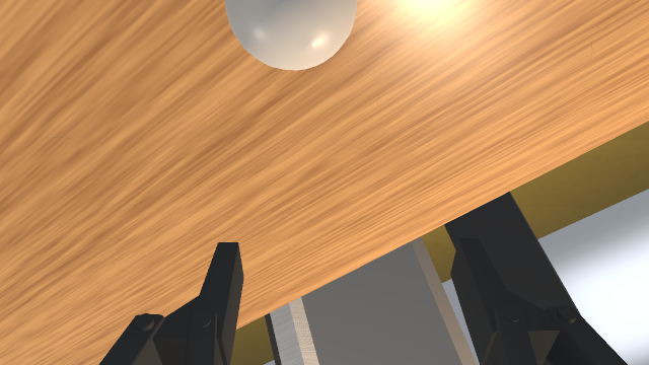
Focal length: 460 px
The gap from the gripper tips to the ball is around 11.3cm.
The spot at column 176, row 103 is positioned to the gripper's left.
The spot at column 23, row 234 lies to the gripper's left.
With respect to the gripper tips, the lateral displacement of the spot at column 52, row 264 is 26.9cm left.
